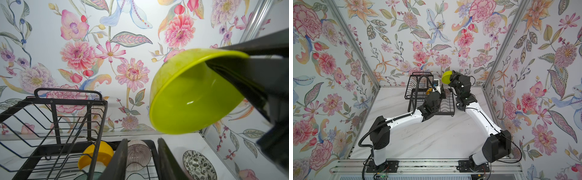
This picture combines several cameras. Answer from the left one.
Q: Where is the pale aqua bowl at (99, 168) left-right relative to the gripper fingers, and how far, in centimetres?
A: Around 11.2 centimetres left.
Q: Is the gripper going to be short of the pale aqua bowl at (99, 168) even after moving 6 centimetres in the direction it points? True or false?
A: true
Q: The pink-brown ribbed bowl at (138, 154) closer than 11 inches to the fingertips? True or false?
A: false
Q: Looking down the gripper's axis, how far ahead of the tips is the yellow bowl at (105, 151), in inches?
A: That'd be 5.5 inches.
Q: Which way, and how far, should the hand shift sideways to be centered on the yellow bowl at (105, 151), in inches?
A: About 4.5 inches left, I think.
